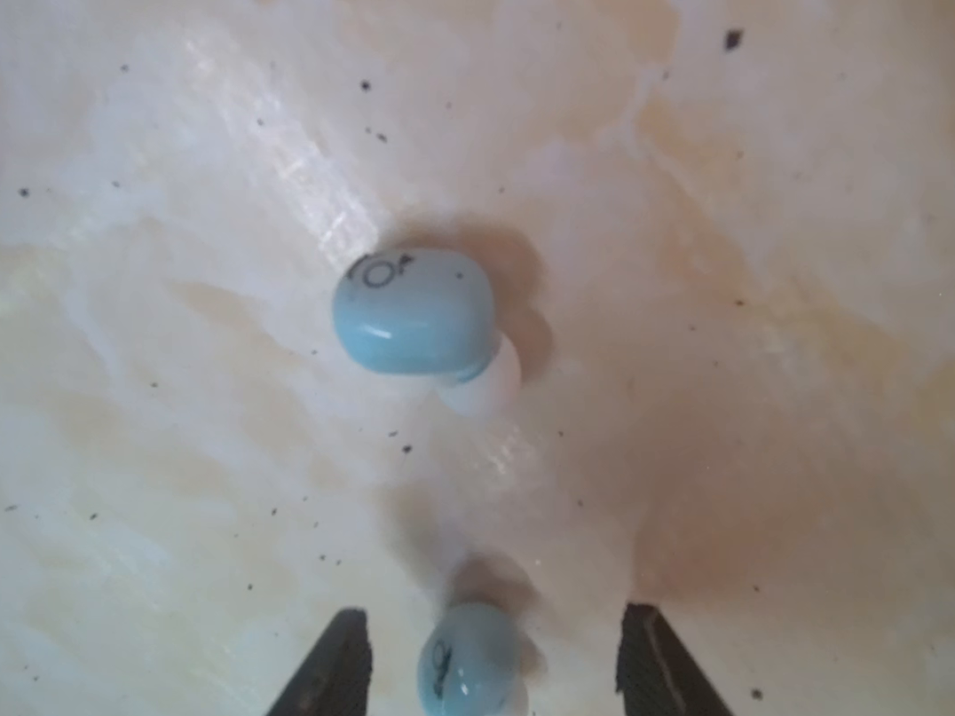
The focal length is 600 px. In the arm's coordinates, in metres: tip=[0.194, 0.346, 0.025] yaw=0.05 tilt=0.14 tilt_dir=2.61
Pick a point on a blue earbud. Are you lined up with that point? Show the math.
Blue earbud: pixel (466, 669)
Going straight down, the gripper lands at: (502, 579)
Error right in the picture ≈ -0.005 m
Error up in the picture ≈ -0.009 m
Picture right, in the arm's axes = (cos(yaw), sin(yaw)) = (cos(0.05), sin(0.05)) = (0.999, 0.050)
Picture up, in the arm's axes = (-sin(yaw), cos(yaw)) = (-0.050, 0.999)
Move = error right × picture right + error up × picture up = -0.005 × (0.999, 0.050) + (-0.009) × (-0.050, 0.999) = (-0.005, -0.009) m
Goal = tip + move = (0.194, 0.346) + (-0.005, -0.009) = (0.189, 0.337) m
Distance to move = √((-0.005)² + (-0.009)²) = 0.010 m
Lined up (within 0.02 m)? 0.010 < 0.02, so yes
